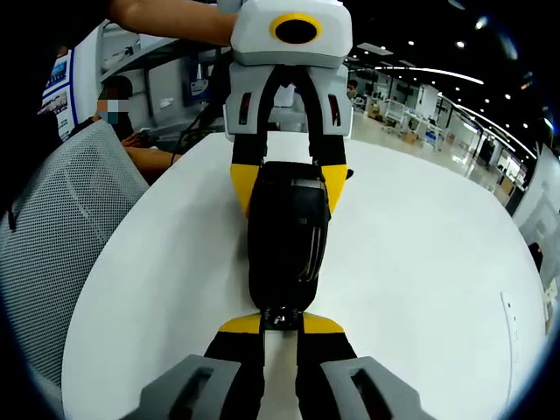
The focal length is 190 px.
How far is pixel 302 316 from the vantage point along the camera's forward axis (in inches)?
4.01

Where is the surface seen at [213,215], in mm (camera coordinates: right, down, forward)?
(-79, -9, 202)

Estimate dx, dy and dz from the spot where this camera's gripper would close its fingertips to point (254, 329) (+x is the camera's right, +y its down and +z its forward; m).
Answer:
(-0.019, -0.008, -0.042)

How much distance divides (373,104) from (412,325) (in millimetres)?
5362

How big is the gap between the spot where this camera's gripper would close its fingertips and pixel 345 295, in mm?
50

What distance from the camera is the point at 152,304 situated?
0.12 metres

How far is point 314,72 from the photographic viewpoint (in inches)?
3.95

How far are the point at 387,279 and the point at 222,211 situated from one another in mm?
191

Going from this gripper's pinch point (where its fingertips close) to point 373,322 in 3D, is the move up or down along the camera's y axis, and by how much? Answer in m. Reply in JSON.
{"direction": "down", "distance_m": 0.018}

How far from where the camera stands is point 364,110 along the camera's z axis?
4058 millimetres

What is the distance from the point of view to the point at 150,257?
154 mm

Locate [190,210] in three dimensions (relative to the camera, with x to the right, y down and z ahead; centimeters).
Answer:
(-11.4, -1.6, 20.8)

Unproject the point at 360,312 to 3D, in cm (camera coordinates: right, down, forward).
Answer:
(6.3, 7.2, 12.9)

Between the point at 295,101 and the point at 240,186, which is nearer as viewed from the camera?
the point at 240,186

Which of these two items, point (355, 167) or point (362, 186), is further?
point (355, 167)

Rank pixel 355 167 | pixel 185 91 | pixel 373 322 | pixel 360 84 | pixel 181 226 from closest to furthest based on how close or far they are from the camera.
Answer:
pixel 373 322, pixel 181 226, pixel 355 167, pixel 185 91, pixel 360 84

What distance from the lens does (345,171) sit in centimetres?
12.7

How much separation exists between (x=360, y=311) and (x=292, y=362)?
0.07 m

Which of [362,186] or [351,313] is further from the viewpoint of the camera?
[362,186]

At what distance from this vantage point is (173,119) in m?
0.99

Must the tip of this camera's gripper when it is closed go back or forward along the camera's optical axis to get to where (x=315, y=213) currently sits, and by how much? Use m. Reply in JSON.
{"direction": "back", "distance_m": 0.032}

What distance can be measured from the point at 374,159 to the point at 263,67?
12.71 inches

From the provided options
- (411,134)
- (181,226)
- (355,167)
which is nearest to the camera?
(181,226)

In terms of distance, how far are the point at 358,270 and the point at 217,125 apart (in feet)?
3.22

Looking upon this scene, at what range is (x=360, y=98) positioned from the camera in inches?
157.61

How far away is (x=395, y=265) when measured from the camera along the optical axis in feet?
0.53

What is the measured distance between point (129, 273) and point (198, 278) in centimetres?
8.4
